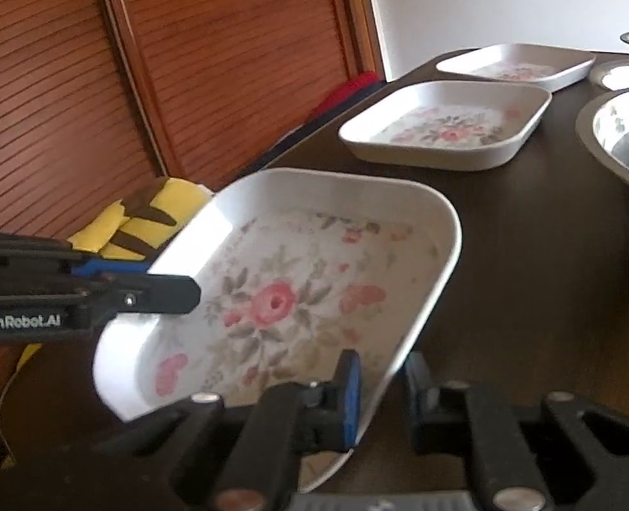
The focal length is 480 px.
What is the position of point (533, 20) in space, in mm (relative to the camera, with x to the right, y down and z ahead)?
(871, -985, 1616)

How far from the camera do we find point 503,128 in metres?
0.329

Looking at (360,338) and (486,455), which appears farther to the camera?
(360,338)

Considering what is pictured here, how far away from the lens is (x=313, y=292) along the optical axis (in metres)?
0.165

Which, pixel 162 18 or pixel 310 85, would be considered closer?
pixel 162 18

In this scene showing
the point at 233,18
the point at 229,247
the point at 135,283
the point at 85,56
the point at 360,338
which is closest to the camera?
the point at 360,338

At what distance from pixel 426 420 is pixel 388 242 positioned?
86 millimetres

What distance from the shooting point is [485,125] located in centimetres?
34.0

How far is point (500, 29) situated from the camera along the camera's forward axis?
5.669 feet

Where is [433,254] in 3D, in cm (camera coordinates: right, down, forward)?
(3.9, 0.0, 15.2)

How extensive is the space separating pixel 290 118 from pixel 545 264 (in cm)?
100.9

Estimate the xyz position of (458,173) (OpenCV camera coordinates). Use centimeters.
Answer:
(9.1, -5.3, 28.9)

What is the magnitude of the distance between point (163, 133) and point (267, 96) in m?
0.305

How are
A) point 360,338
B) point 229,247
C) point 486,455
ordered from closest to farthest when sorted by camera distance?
1. point 486,455
2. point 360,338
3. point 229,247

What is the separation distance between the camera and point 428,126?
1.181 ft

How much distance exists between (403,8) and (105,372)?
2180mm

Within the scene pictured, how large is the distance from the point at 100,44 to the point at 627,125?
844 millimetres

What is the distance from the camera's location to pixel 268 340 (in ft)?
0.526

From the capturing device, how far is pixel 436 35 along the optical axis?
1927 millimetres

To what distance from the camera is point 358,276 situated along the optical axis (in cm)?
16.1

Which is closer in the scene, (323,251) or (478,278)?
(323,251)

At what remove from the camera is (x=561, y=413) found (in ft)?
0.233

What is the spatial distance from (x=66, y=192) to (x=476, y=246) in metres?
0.752
